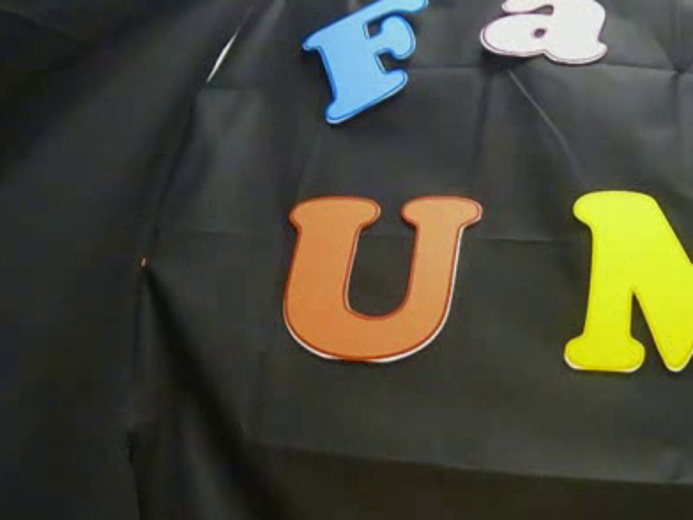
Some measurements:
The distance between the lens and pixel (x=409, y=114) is 883 mm.
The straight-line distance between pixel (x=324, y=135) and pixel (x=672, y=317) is 620 mm.
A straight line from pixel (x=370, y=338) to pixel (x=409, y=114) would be 407 mm long.
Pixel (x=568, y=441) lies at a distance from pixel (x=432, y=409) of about 183 mm.
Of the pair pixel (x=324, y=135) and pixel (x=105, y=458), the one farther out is pixel (x=324, y=135).
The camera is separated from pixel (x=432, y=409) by 700 mm.
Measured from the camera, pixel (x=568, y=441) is 621 mm away.
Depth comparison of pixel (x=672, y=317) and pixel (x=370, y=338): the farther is pixel (x=370, y=338).
